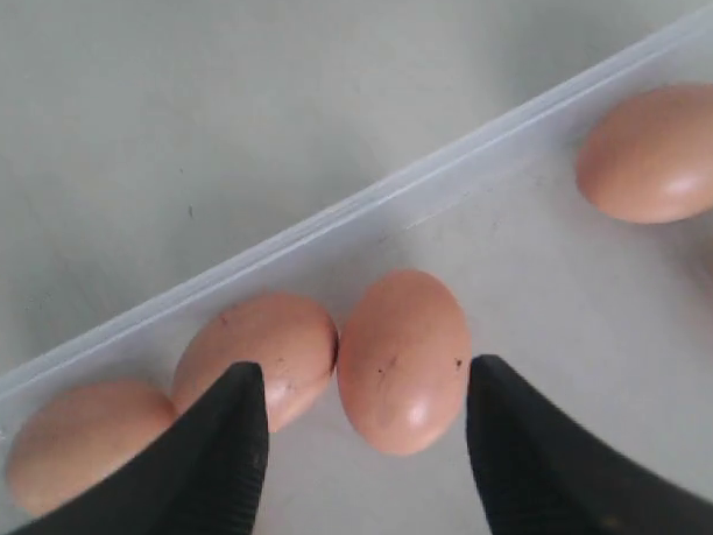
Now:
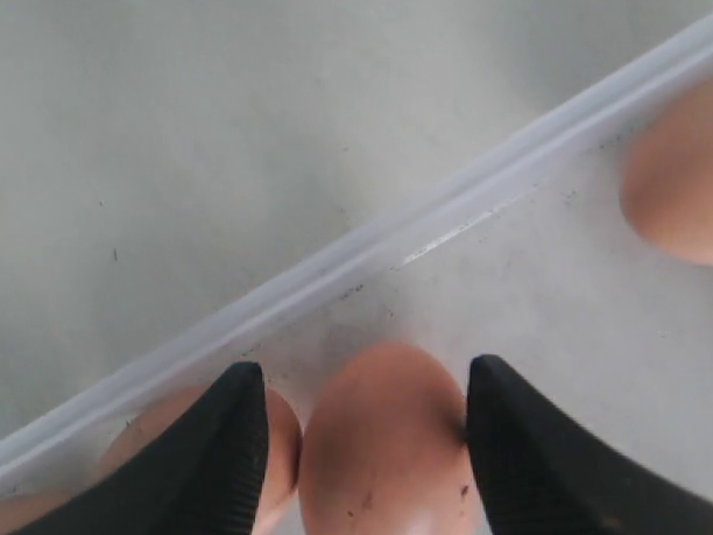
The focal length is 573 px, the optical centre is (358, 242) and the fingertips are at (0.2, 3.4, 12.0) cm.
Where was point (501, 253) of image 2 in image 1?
[488, 217]
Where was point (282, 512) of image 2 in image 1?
[322, 388]
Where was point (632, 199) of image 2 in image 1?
[583, 176]
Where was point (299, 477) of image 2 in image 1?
[337, 360]
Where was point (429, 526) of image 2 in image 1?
[434, 381]
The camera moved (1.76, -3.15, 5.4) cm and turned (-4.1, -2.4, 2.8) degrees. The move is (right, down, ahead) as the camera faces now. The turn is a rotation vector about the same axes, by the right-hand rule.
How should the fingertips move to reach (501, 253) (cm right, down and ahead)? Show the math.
Match in image 1: (488, 217)
Lens distortion: small
Without the rotation = (488, 217) rotated by (4.1, 2.4, -2.8) degrees = (512, 168)
Parallax in y = 168 - 253 = -85 px
Pixels from centre = 168 - 242 = -74 px
Depth = (focal length * move down - pixels from centre * move ahead) / parallax = (573 * (-3.15) - (-74) * 5.4) / (-85) = (-1804.95 - (-399.6)) / (-85) = -1405.35 / (-85) = 16.5 cm
Right of the camera = (x - centre x) * depth / focal length = (501 - 358) * 16.5 / 573 = 4.1 cm
Down from the camera = (y - centre y) * depth / focal length = (253 - 242) * 16.5 / 573 = 0.3 cm
From the fingertips = (right, down, depth) - fingertips = (4.1, 0.3, 16.5) - (0.2, 3.4, 12.0) = (3.9, -3.1, 4.5) cm
Between the fingers? no
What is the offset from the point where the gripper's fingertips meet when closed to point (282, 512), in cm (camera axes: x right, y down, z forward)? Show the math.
Match in image 1: (322, 388)
Lens distortion: small
Without the rotation = (322, 388) rotated by (4.1, 2.4, -2.8) degrees = (352, 346)
Parallax in y = 346 - 512 = -166 px
Pixels from centre = 346 - 242 = 104 px
Depth = (focal length * move down - pixels from centre * move ahead) / parallax = (573 * (-3.15) - 104 * 5.4) / (-166) = (-1804.95 - 561.6) / (-166) = -2366.55 / (-166) = 14.3 cm
Right of the camera = (x - centre x) * depth / focal length = (282 - 358) * 14.3 / 573 = -1.9 cm
Down from the camera = (y - centre y) * depth / focal length = (512 - 242) * 14.3 / 573 = 6.7 cm
From the fingertips = (right, down, depth) - fingertips = (-1.9, 6.7, 14.3) - (0.2, 3.4, 12.0) = (-2.1, 3.3, 2.3) cm
Between the fingers? no
